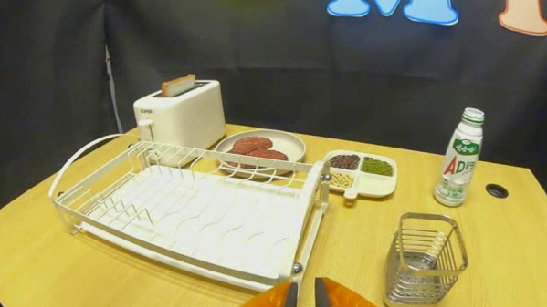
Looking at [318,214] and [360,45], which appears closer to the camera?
[318,214]

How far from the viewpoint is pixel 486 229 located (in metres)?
0.40

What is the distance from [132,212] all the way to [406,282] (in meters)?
0.43

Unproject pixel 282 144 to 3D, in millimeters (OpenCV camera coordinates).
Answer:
(21, -25, 707)

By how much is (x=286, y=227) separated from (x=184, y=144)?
307mm

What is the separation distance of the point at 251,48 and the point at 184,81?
0.27 metres

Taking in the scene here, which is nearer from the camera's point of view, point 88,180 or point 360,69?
point 88,180

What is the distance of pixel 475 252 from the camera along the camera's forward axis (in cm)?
35.1

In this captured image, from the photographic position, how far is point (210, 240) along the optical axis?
0.40m

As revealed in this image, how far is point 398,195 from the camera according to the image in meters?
0.51

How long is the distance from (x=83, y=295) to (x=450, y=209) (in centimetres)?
60.9

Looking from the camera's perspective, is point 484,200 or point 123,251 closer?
point 123,251

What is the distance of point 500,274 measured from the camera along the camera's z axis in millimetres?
296

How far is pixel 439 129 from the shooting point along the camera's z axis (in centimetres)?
73.1

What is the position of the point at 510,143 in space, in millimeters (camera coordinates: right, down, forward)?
(666, -41, 658)

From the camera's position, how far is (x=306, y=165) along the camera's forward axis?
466 millimetres

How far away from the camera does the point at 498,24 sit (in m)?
0.54
